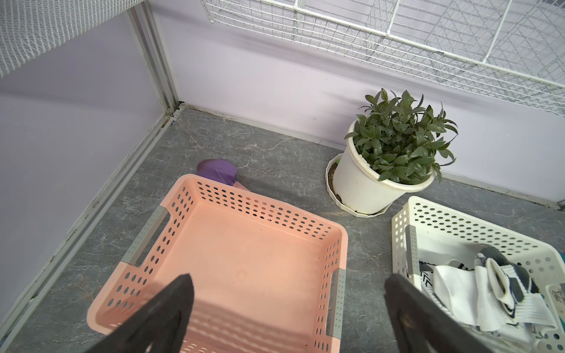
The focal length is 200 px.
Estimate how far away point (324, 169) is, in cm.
50.3
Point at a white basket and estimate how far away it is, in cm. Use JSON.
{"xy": [452, 234], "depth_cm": 43.6}
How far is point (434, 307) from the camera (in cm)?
7.3
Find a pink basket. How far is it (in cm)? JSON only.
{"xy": [262, 254], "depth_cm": 36.7}
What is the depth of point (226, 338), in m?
0.296
